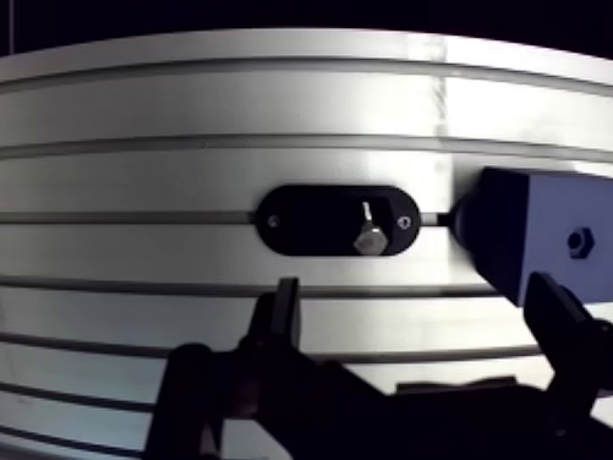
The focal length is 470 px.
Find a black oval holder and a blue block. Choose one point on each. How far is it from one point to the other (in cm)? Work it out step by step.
Black oval holder: pixel (337, 220), depth ≈ 29.0 cm
Blue block: pixel (556, 233), depth ≈ 23.9 cm
Difference across the image ≈ 12.1 cm
Depth difference = 29.0 − 23.9 = 5.1 cm
Straight-line distance = √(difference across the image² + depth difference²) = √(12.1² + 5.1²) = 13.1 cm
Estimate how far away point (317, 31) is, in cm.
28.0
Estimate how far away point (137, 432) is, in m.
0.333
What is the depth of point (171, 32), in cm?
28.1
